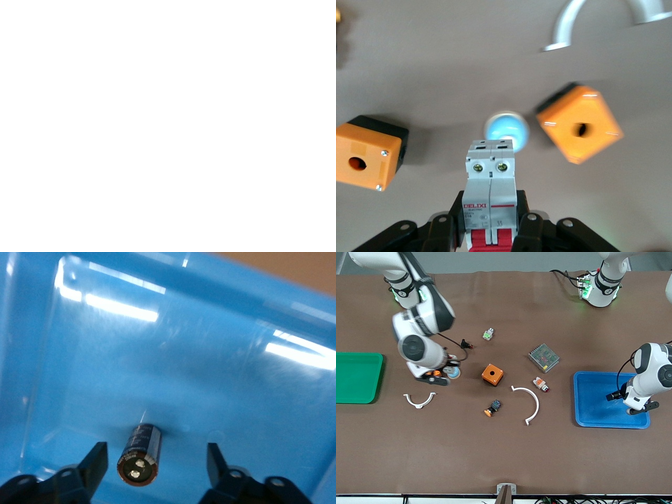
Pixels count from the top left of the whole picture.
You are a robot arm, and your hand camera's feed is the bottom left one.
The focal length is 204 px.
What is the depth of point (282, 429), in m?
0.19
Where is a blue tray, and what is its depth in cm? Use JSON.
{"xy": [184, 357], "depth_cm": 17.3}
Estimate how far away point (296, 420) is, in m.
0.18
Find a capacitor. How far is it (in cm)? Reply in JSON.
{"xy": [138, 454], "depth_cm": 14.5}
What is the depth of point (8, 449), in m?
0.18
